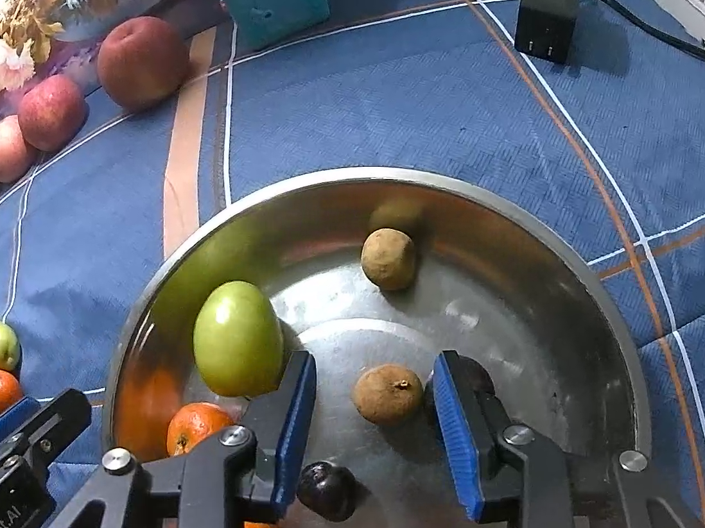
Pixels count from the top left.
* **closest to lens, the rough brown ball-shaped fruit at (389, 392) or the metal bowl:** The rough brown ball-shaped fruit
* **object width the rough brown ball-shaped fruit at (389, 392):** 26 mm
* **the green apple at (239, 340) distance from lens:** 151 mm
